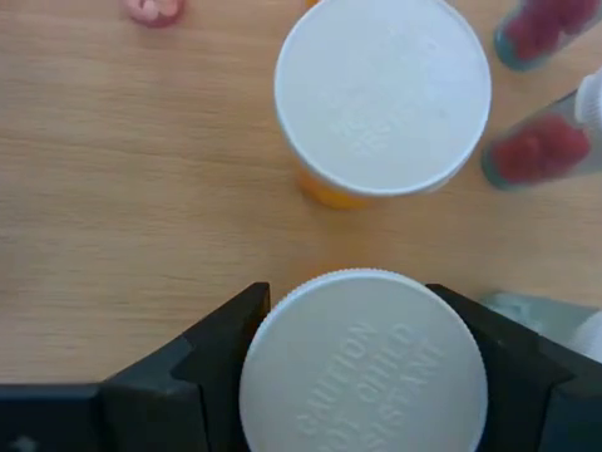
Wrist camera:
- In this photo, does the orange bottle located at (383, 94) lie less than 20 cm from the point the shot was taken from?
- Yep.
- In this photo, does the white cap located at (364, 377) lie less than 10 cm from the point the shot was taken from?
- Yep.
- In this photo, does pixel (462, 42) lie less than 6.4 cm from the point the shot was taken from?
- Nope.
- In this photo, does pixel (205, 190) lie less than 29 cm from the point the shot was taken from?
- Yep.
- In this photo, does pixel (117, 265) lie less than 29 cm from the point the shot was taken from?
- Yep.
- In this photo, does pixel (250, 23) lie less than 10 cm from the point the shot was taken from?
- Nope.
